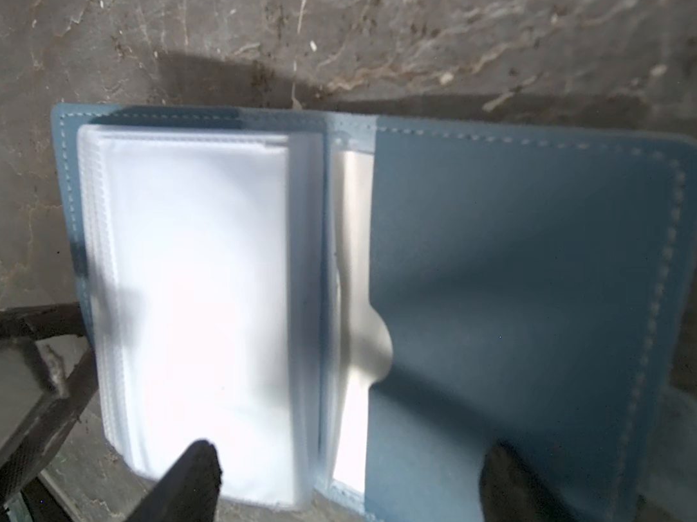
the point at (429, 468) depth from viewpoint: 10.7 centimetres.
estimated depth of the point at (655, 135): 7.0 centimetres.
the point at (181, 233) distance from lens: 10.9 centimetres.
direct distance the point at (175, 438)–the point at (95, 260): 5.2 centimetres.
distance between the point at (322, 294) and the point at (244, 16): 7.5 centimetres.
